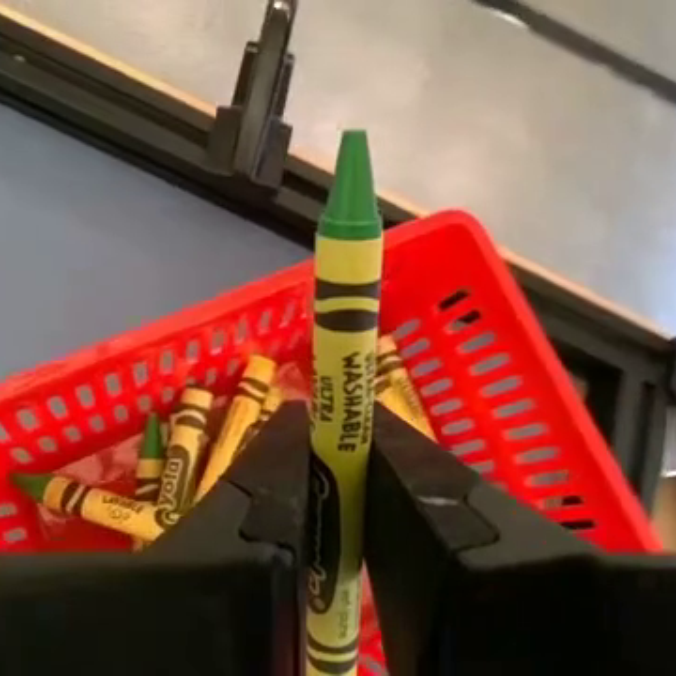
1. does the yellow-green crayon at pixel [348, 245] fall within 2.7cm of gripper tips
nope
